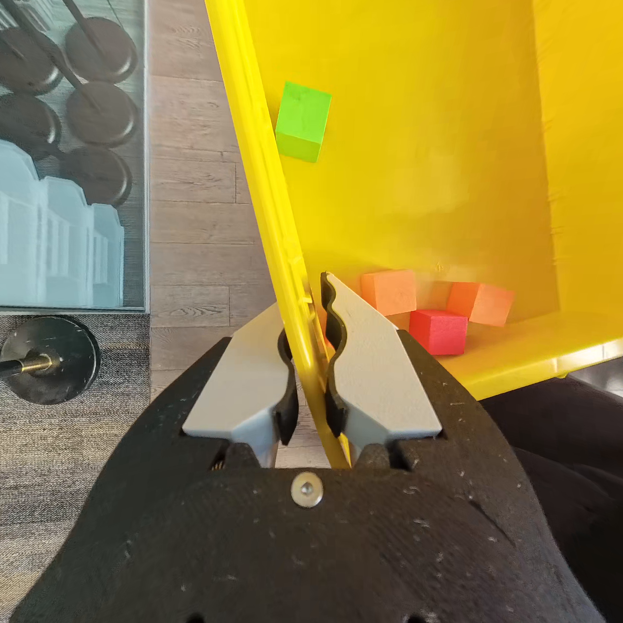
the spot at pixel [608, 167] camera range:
0.155 m.
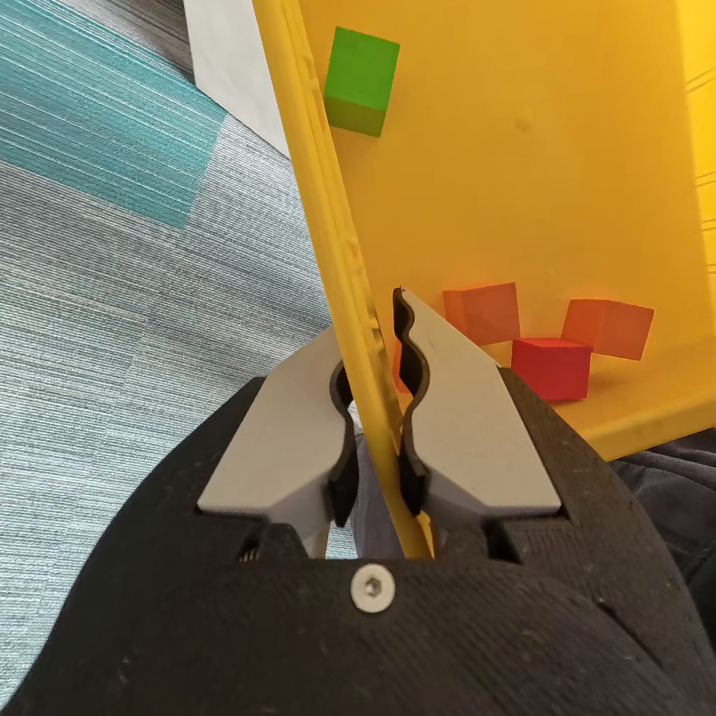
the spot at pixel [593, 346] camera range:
0.165 m.
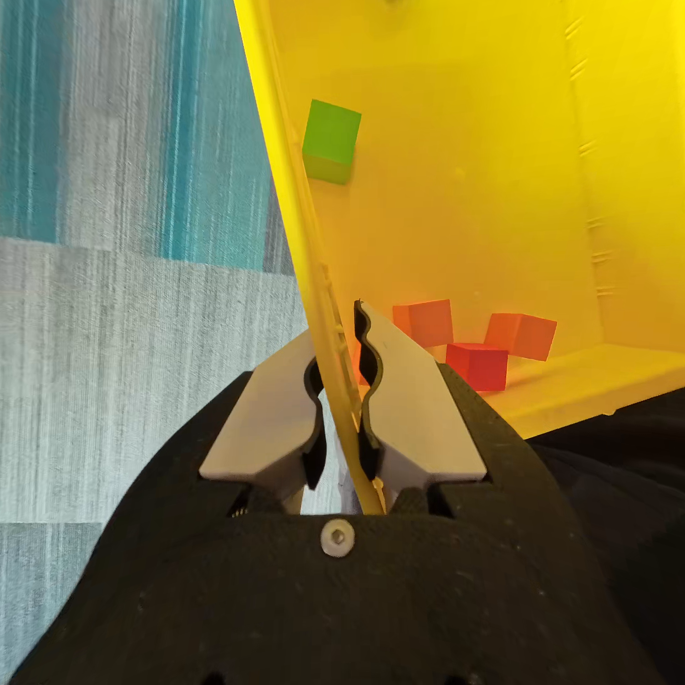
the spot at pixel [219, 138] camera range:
0.952 m.
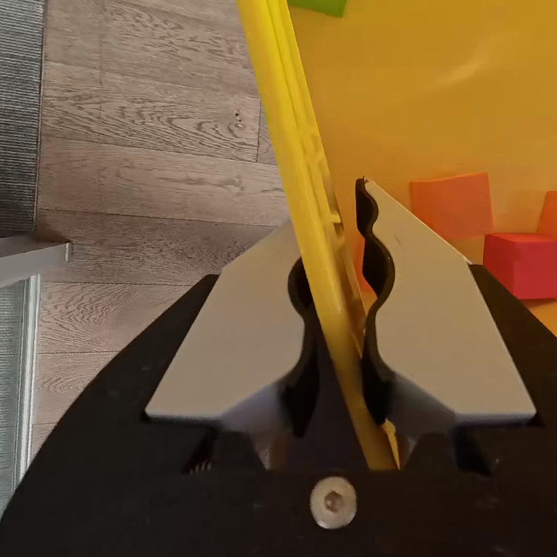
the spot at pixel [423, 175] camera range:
0.165 m.
